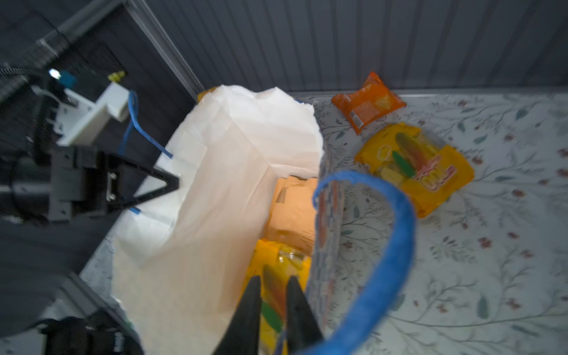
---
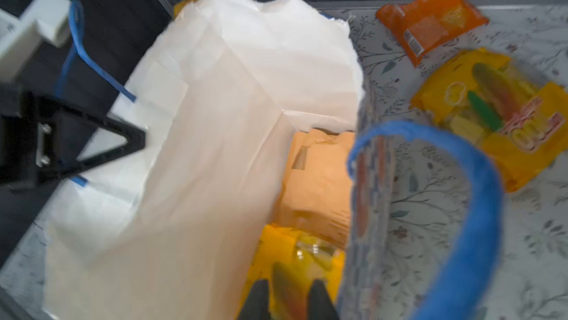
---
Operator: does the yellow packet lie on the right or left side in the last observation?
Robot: Right
